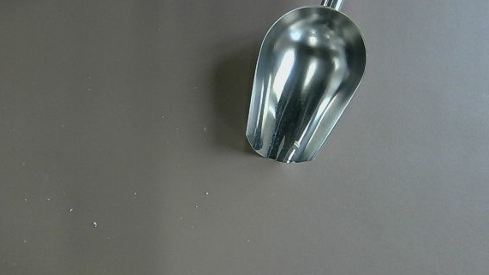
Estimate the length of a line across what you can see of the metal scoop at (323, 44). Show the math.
Real span: about 9.0 cm
Edges: (267, 32), (365, 53)
Apparent span = sqrt((365 - 267)^2 + (53 - 32)^2) = 100 px
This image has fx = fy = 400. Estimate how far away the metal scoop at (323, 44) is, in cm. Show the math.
Depth = focal length * real span / apparent span = 400 * 9.0 / 100 = 36.0 cm
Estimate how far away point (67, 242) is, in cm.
38.6
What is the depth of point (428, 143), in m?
0.40
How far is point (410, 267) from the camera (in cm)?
39.1
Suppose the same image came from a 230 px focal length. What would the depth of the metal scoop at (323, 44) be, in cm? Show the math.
Depth = focal length * real span / apparent span = 230 * 9.0 / 100 = 20.7 cm
